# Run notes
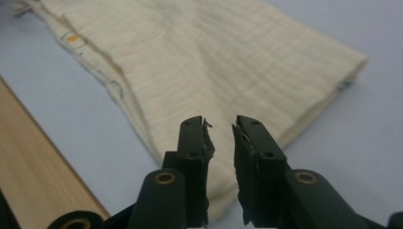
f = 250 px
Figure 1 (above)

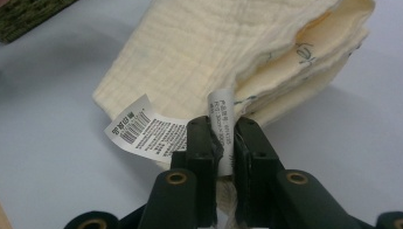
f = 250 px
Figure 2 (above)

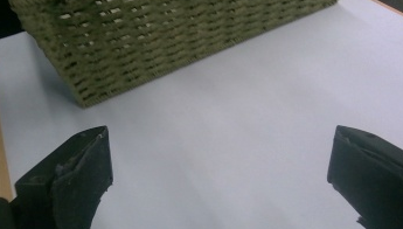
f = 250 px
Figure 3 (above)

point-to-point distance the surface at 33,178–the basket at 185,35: 23.1 cm
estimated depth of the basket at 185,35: 26.8 cm
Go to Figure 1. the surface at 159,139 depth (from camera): 17.1 cm
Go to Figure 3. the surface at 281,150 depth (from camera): 23.4 cm
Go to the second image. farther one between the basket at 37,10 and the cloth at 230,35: the basket
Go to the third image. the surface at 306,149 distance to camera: 23.4 cm
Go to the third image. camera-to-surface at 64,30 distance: 20.0 cm
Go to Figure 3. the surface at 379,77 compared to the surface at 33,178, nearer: the surface at 33,178
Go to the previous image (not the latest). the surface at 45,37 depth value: 29.7 cm
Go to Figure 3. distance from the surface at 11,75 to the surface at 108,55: 15.7 cm
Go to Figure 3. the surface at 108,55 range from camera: 23.7 cm
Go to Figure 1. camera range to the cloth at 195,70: 20.3 cm
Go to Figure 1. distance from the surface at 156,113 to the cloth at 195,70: 4.8 cm
